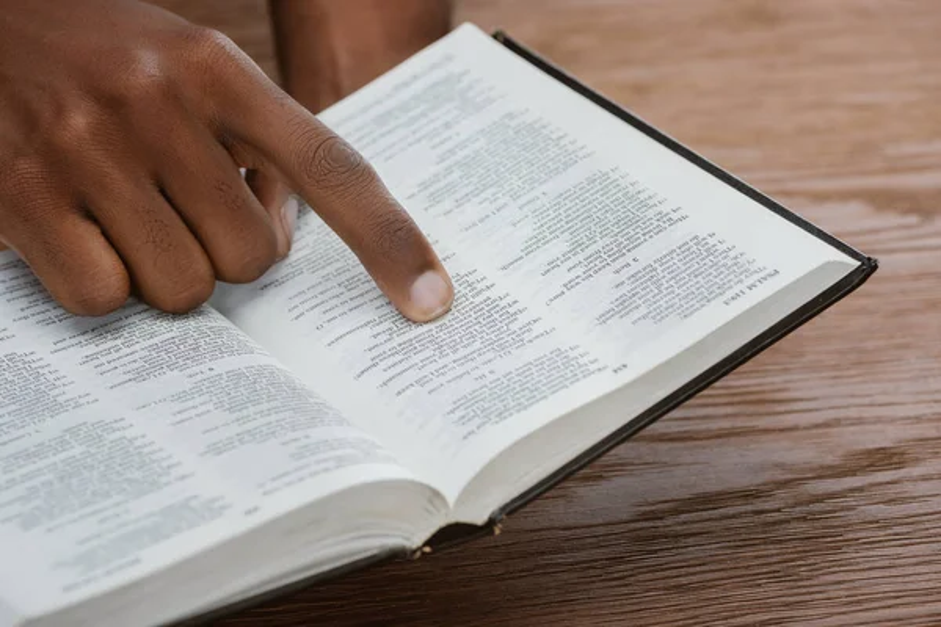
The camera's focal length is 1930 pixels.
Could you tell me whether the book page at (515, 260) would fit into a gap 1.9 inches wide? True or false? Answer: False
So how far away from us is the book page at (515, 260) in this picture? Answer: Close to 554 millimeters.
